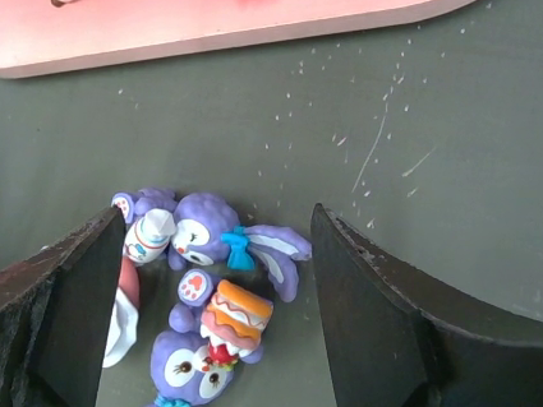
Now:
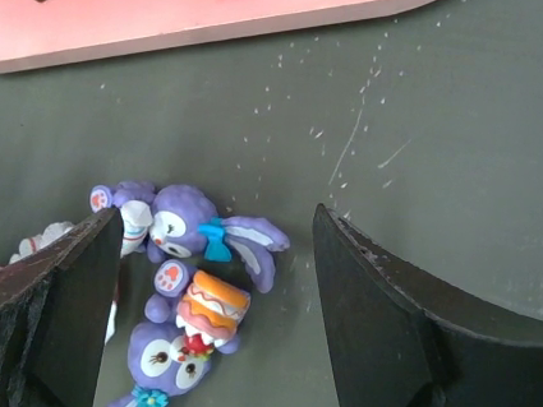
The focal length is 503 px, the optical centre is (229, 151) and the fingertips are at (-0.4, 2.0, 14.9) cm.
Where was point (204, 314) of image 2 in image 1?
[230, 324]
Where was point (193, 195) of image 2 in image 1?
[215, 203]
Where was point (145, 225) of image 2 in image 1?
[168, 233]
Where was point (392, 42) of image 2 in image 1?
[416, 49]
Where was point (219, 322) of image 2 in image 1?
[244, 332]
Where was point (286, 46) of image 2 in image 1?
[308, 52]
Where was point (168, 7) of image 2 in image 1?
[188, 12]
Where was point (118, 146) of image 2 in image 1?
[136, 152]
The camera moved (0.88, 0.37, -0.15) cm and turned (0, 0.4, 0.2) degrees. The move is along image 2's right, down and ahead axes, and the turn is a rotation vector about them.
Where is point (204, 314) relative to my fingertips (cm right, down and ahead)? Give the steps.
In image 1: (230, 324)
Lens distortion: small
With the camera's turn undone = (230, 324) rotated by (0, -0.4, -0.2) degrees = (227, 324)
Shift in x = 227 − 204 = 23 px
Pixels from centre = 227 − 229 = -2 px
Depth = (focal length × move right − pixels from centre × move ahead) ÷ shift = (503 × 0.88 − (-2) × (-0.15)) ÷ 23 = (442.64 − 0.3) ÷ 23 = 442.34 ÷ 23 = 19.2 cm
Right of the camera = (x − centre x) × depth ÷ focal length = (204 − 229) × 19.2 ÷ 503 = -1.0 cm
Down from the camera = (y − centre y) × depth ÷ focal length = (314 − 151) × 19.2 ÷ 503 = 6.2 cm
Offset = (right, down, depth) − fingertips = (-1.0, 6.2, 19.2) − (-0.4, 2.0, 14.9) = (-0.6, 4.2, 4.3) cm
Between the fingers? no
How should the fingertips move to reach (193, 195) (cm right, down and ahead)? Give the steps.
In image 1: (215, 203)
Lens distortion: small
With the camera's turn undone = (215, 203) rotated by (0, -0.4, -0.2) degrees = (212, 203)
Shift in x = 212 − 193 = 19 px
Pixels from centre = 212 − 229 = -17 px
Depth = (focal length × move right − pixels from centre × move ahead) ÷ shift = (503 × 0.88 − (-17) × (-0.15)) ÷ 19 = (442.64 − 2.55) ÷ 19 = 440.09 ÷ 19 = 23.2 cm
Right of the camera = (x − centre x) × depth ÷ focal length = (193 − 229) × 23.2 ÷ 503 = -1.7 cm
Down from the camera = (y − centre y) × depth ÷ focal length = (195 − 151) × 23.2 ÷ 503 = 2.0 cm
Offset = (right, down, depth) − fingertips = (-1.7, 2.0, 23.2) − (-0.4, 2.0, 14.9) = (-1.3, 0.0, 8.3) cm
Between the fingers? no
